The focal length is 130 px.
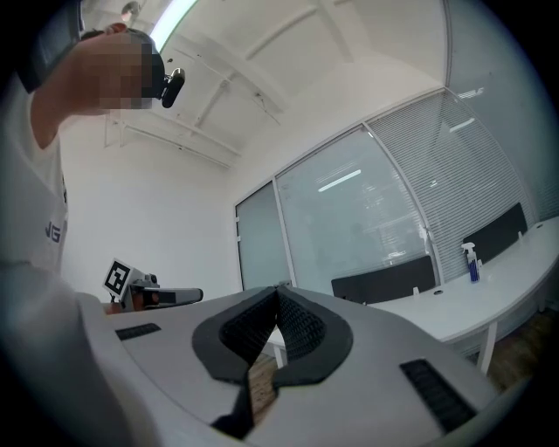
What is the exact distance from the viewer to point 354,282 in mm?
936

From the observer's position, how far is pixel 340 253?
3.565 ft

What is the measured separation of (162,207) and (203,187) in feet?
2.753

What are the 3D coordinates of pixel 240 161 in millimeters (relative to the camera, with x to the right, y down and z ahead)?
(-778, -1220, 2498)

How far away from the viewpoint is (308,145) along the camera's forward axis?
1501 mm

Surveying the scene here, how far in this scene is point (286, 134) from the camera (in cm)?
178.2

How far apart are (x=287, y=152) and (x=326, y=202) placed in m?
0.962

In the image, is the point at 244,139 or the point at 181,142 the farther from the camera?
the point at 244,139

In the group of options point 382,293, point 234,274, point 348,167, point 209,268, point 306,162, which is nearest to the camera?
point 382,293

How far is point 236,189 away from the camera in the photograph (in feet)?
7.862

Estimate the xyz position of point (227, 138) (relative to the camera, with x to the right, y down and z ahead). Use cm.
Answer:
(-106.5, -173.5, 237.6)

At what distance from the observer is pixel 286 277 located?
1.406m

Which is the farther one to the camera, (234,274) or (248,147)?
(248,147)

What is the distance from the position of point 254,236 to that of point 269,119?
2217 mm

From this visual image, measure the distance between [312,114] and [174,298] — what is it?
223.1 centimetres

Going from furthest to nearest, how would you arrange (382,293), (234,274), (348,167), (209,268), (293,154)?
(234,274) > (209,268) > (293,154) > (348,167) > (382,293)

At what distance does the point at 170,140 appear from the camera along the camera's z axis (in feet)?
5.802

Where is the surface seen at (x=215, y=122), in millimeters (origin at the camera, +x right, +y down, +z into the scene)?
(-1200, -1877, 2007)

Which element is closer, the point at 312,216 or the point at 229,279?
the point at 312,216

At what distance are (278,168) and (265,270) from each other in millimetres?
1381

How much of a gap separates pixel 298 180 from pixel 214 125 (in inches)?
81.08

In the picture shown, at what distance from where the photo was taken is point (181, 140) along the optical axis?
6.199 ft

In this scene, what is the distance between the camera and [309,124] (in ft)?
5.048
